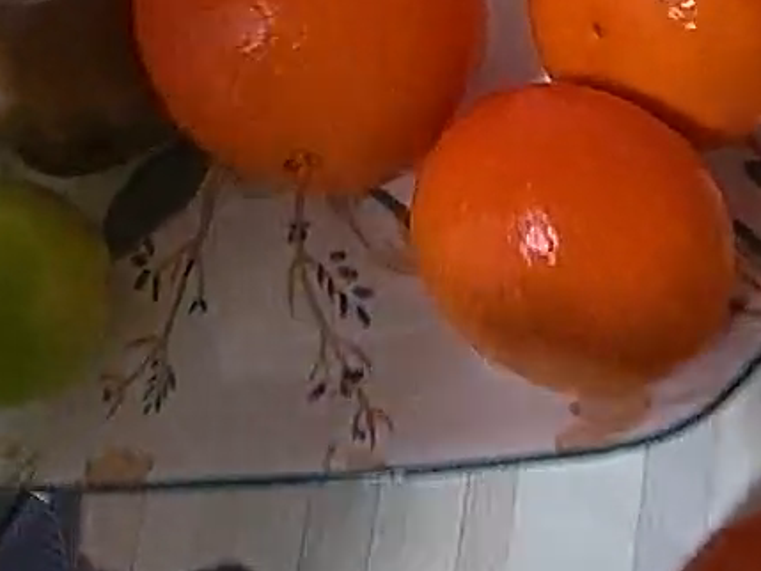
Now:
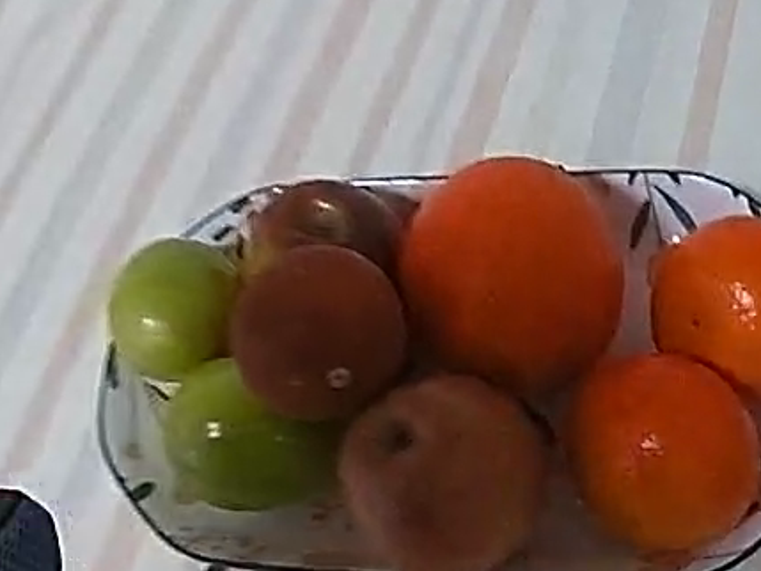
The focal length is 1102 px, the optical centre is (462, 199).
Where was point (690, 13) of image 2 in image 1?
out of view
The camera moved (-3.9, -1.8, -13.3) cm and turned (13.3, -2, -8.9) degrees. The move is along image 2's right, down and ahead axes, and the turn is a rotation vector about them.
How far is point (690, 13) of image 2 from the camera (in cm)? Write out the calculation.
In image 1: out of view, so can't triangulate
Estimated depth: about 49.1 cm
